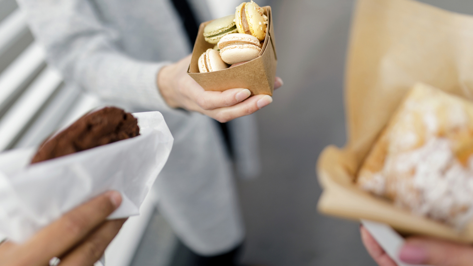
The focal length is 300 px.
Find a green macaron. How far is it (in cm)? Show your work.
Pixel: (220, 29)
Opposite edges: (205, 37), (234, 20)
Size in pixels = sqrt((234 - 205)^2 + (37 - 20)^2) = 34 px
Actual size: about 3.5 cm
Depth = focal length * actual size / size in pixels = 300 * 3.5 / 34 = 30.9 cm
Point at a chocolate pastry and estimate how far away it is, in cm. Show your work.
Pixel: (90, 134)
Opposite edges: (31, 160), (134, 117)
Size in pixels = sqrt((134 - 31)^2 + (160 - 117)^2) = 112 px
Actual size: about 8.7 cm
Depth = focal length * actual size / size in pixels = 300 * 8.7 / 112 = 23.3 cm
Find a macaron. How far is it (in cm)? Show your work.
Pixel: (239, 47)
Opposite edges: (213, 50), (260, 46)
Size in pixels = sqrt((260 - 213)^2 + (50 - 46)^2) = 47 px
Actual size: about 4.5 cm
Depth = focal length * actual size / size in pixels = 300 * 4.5 / 47 = 28.7 cm
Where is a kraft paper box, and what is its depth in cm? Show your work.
Pixel: (240, 73)
Opposite edges: (187, 72), (277, 61)
Size in pixels = sqrt((277 - 187)^2 + (72 - 61)^2) = 91 px
Actual size: about 8.6 cm
Depth = focal length * actual size / size in pixels = 300 * 8.6 / 91 = 28.4 cm
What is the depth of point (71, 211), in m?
0.211
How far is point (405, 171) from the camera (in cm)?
42.0
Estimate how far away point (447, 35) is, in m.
0.426
